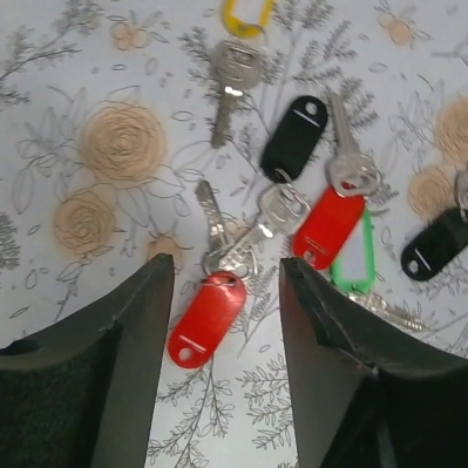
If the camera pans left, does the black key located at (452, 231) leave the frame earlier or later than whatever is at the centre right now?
earlier
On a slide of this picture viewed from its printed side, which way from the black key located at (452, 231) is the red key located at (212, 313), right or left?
left
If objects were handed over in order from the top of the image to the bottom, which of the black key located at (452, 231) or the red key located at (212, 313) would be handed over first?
the black key
